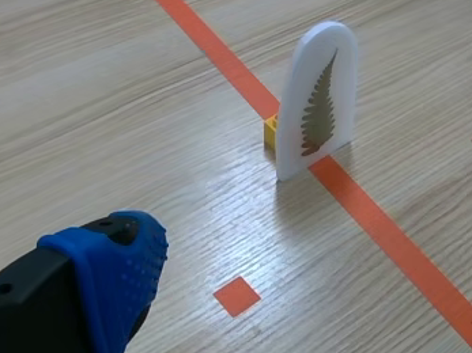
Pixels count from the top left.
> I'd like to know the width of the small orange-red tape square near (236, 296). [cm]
~1.9 cm
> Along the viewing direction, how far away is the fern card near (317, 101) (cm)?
~31.1 cm
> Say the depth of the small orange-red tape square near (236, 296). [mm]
~311 mm
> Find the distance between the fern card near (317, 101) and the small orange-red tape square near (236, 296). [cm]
~12.3 cm
